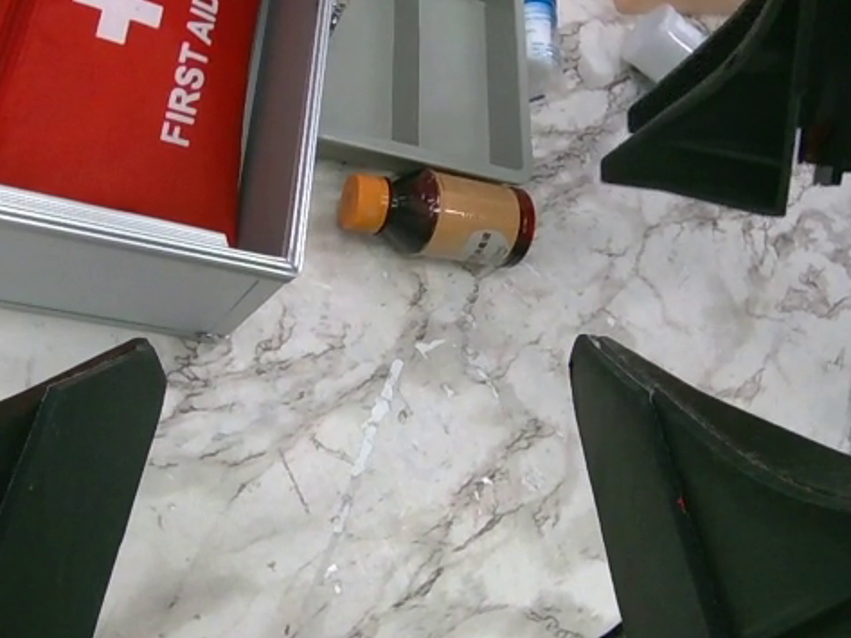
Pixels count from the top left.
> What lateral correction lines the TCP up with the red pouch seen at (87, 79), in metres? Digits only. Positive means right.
-0.124
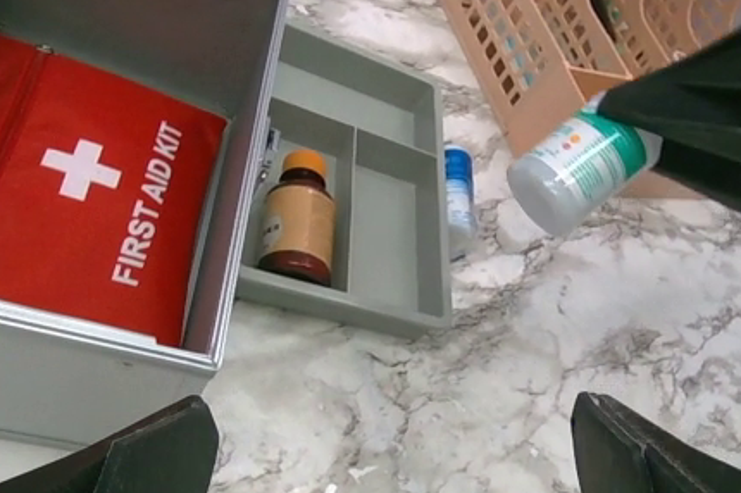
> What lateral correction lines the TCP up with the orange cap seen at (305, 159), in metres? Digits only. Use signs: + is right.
-0.067
